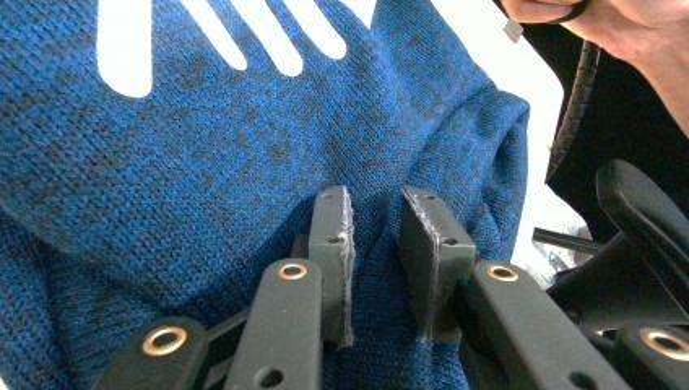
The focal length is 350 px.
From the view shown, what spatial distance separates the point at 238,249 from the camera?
8.6 cm

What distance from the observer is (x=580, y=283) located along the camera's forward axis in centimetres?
36.8

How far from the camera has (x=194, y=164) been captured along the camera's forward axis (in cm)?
8.2

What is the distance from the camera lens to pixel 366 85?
155 millimetres

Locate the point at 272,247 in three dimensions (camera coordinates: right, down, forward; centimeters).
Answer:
(-1.9, 1.4, 9.3)

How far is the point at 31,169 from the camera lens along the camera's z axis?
0.063 metres

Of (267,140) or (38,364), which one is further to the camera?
(267,140)

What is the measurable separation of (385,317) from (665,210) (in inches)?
14.02

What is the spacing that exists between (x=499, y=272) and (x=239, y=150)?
0.068 meters

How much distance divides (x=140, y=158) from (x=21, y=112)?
20 mm

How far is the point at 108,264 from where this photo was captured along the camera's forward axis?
0.069 metres

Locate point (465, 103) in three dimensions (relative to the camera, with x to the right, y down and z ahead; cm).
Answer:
(6.9, -5.1, 19.7)

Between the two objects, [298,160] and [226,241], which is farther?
[298,160]

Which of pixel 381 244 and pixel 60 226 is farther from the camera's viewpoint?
pixel 381 244

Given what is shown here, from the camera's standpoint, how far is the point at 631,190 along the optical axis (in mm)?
312

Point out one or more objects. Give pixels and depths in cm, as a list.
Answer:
- blue knit (202, 163): 8.4 cm

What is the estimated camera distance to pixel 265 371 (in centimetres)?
4.8

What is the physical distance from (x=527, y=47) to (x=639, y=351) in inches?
15.31
